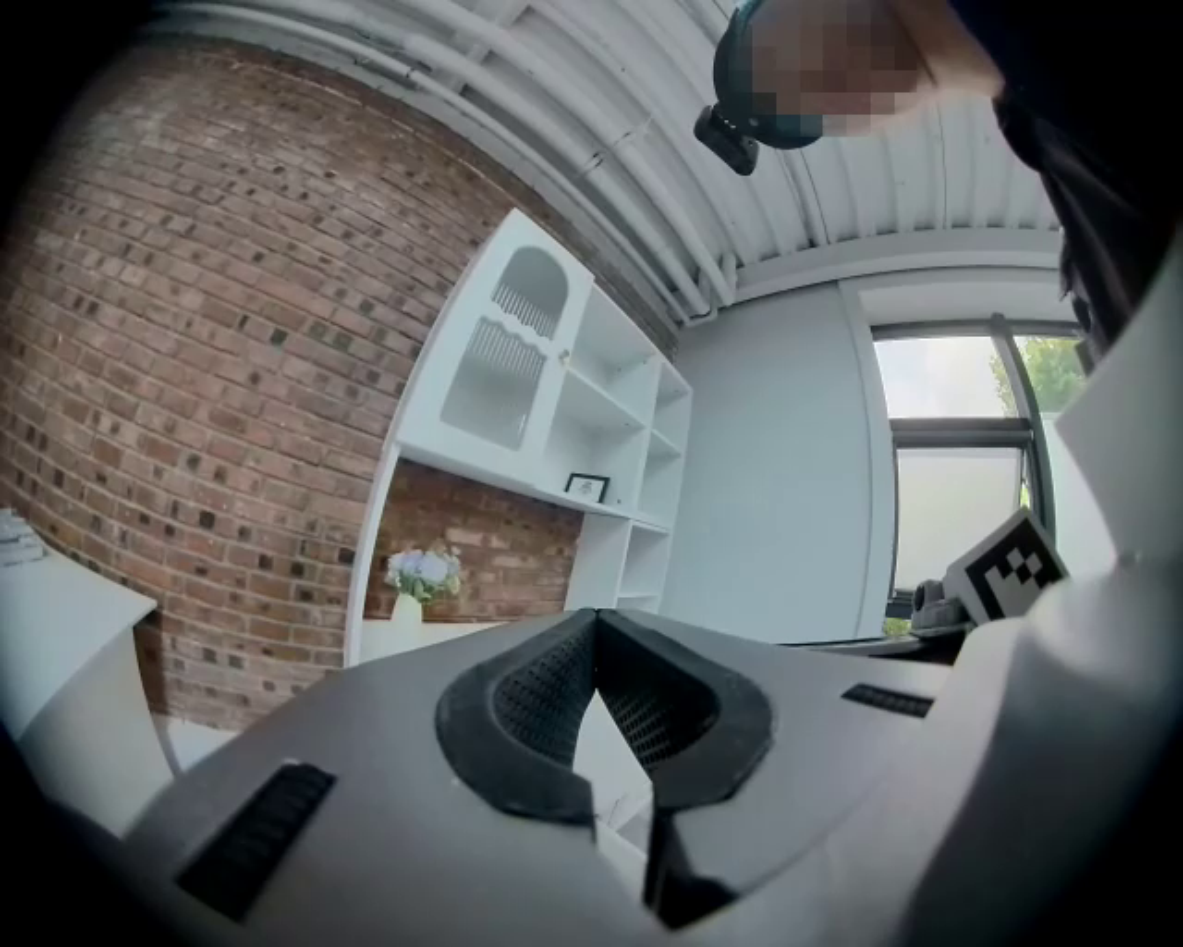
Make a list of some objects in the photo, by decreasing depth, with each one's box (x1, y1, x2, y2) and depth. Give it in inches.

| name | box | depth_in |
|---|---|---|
| white cabinet | [396, 211, 691, 610] | 23.3 |
| white flower vase | [390, 594, 423, 636] | 19.6 |

